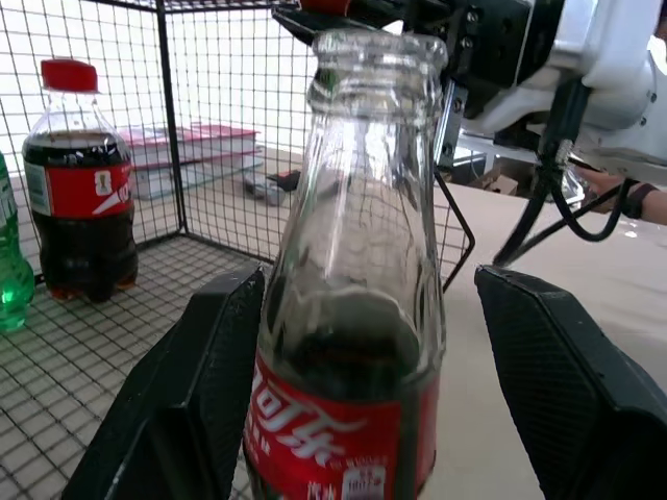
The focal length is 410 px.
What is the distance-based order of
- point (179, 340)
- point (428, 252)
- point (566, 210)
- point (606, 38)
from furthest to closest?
point (566, 210) > point (606, 38) > point (428, 252) > point (179, 340)

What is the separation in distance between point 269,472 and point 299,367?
0.098 ft

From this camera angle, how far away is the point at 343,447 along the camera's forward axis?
0.086 metres

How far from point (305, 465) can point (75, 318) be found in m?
0.258

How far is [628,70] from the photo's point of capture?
0.526 ft

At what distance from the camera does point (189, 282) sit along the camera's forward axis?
0.342m

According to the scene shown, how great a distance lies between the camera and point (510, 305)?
0.085 m

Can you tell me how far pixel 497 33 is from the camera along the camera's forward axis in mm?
158

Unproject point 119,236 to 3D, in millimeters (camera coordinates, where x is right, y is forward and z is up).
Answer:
(-158, 299, 10)

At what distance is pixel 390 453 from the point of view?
0.288 ft

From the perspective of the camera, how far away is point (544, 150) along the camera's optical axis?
0.592 feet

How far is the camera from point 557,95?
0.574 ft

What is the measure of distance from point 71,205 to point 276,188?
296 millimetres

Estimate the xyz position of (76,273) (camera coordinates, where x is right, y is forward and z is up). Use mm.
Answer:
(-183, 289, -16)

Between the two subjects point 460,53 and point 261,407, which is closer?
point 261,407

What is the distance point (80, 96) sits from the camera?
0.823 ft

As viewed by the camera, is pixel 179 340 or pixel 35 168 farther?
pixel 35 168

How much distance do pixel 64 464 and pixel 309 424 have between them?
165 mm

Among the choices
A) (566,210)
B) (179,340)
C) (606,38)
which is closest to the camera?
(179,340)

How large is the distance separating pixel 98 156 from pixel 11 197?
0.056 metres

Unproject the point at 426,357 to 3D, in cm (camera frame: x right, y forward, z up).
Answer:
(2.0, 8.8, -2.3)

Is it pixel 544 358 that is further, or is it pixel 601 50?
pixel 601 50
